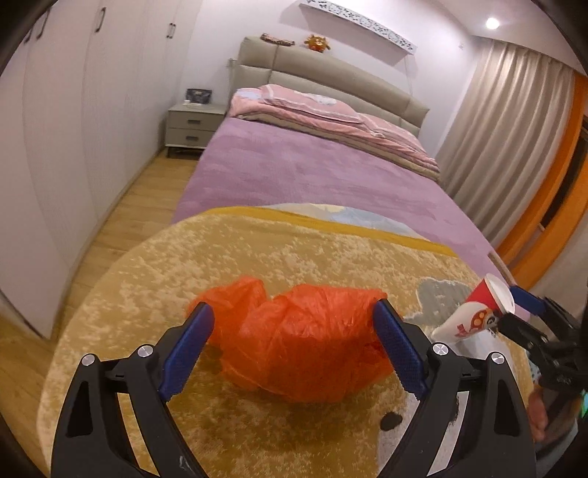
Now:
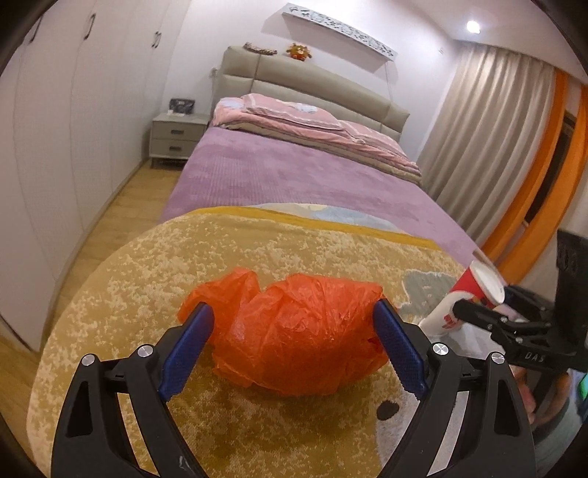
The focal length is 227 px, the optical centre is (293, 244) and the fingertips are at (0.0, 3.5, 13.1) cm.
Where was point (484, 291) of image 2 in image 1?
[497, 302]
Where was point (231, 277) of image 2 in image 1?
[238, 284]
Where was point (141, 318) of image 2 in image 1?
[154, 324]
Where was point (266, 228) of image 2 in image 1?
[282, 231]
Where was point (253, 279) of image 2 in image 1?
[260, 287]
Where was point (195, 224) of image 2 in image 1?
[209, 225]
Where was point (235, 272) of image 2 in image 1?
[242, 279]
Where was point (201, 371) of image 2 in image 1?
[211, 378]
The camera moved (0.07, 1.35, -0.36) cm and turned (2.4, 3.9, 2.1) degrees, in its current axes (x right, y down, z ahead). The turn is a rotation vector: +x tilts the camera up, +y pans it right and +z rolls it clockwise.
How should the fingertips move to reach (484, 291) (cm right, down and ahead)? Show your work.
Match in image 1: (497, 302)
Lens distortion: too large to triangulate
Depth ~ 13.8 cm
Right of the camera ~ 16.2 cm
Down from the camera ~ 4.0 cm
Offset = (right, down, depth) - fingertips = (16.2, 4.0, 13.8) - (0.0, 3.5, 13.1) = (16.2, 0.5, 0.7) cm
If I closed now, would that point be between the fingertips? no
